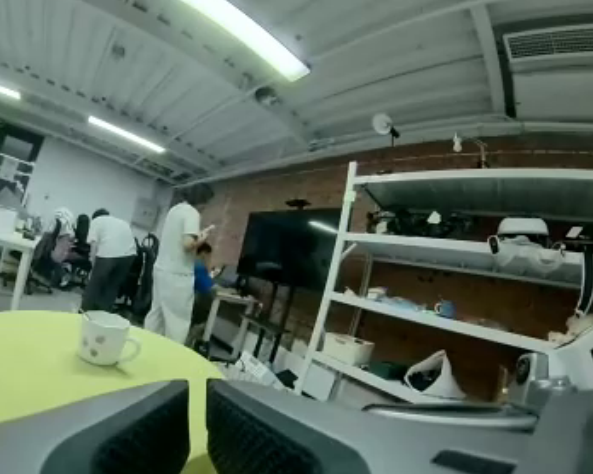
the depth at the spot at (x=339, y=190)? 3.27m.
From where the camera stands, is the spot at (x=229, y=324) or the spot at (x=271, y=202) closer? The spot at (x=229, y=324).
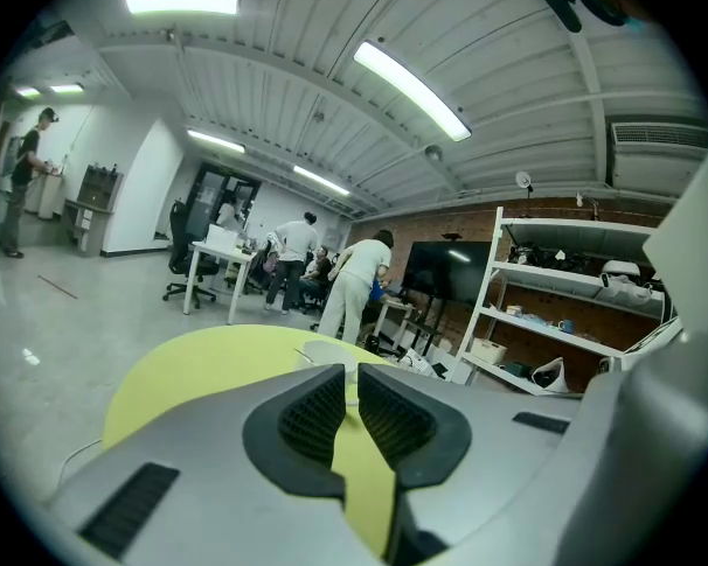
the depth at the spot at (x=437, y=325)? 2.20m.
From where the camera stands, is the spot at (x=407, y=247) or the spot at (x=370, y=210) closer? The spot at (x=407, y=247).
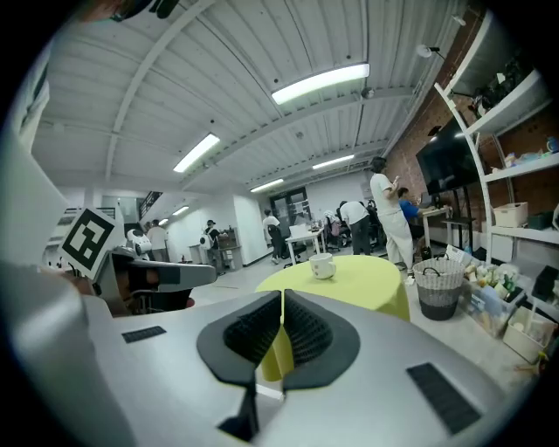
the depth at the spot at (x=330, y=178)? 5.48m.
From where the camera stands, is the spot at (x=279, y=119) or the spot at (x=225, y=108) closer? The spot at (x=225, y=108).
